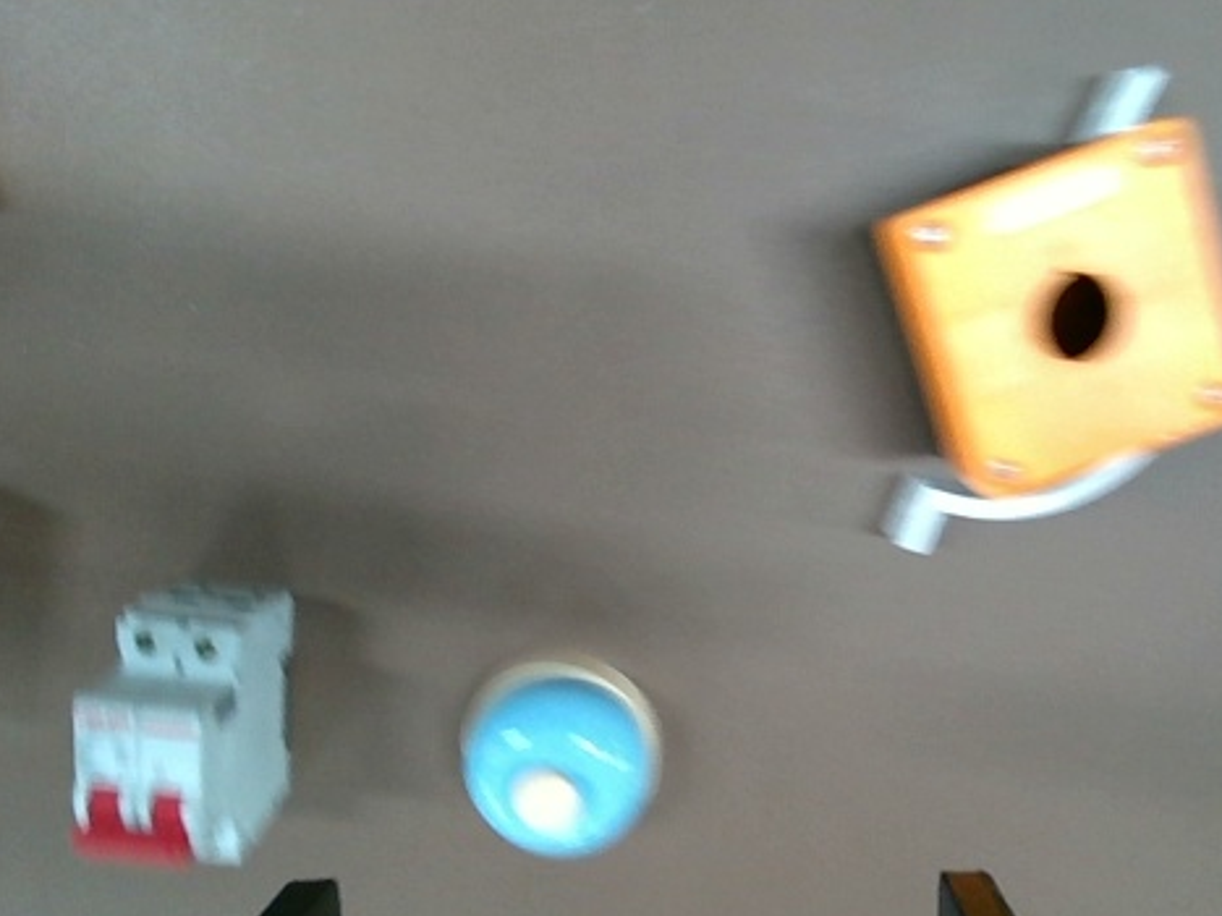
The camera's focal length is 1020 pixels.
Q1. How far into the scene is the blue dome near (561, 760), counting from the camera?
a: 16.5 cm b: 30.7 cm
A1. b

Q2. width of the blue dome near (561, 760)?
a: 6.3 cm b: 46.1 cm c: 23.8 cm d: 12.3 cm
A2. a

